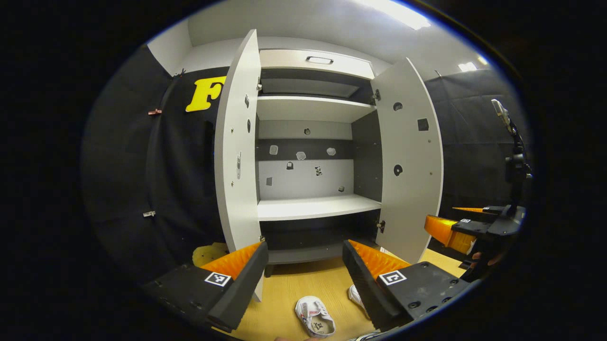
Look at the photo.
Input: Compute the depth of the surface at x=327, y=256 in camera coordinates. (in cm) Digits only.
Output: 45.5
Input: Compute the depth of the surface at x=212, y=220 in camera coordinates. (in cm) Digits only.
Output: 73.3
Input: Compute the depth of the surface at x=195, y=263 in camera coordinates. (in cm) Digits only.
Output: 38.2
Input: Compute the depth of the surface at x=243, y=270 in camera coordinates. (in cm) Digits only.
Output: 8.6
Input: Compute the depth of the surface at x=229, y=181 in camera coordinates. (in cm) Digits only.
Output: 22.4
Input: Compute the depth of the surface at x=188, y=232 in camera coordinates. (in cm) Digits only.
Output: 67.9
